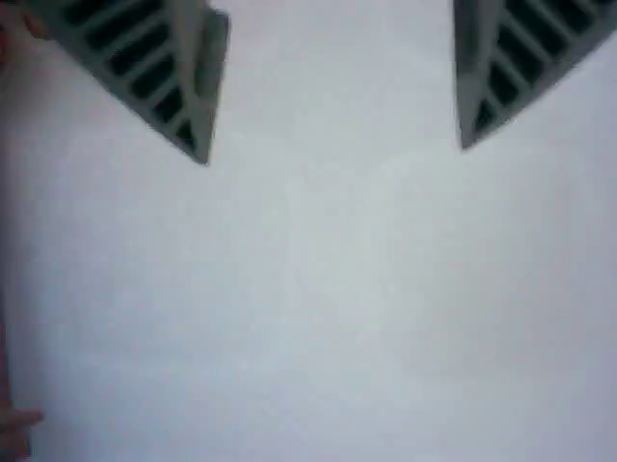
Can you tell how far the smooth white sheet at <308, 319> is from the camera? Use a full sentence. The scene depth at the smooth white sheet at <308, 319> is 20.8 centimeters.
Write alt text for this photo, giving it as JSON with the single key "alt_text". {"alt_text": "Two grey ribbed gripper fingers pointing down over an empty white surface, with a bit of a hand at the left edge."}
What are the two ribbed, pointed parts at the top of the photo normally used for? Gripping and picking up objects
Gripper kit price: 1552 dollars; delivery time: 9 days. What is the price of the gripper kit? 1552 dollars
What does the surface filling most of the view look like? It is a plain, pale white surface with a faint bluish tint.
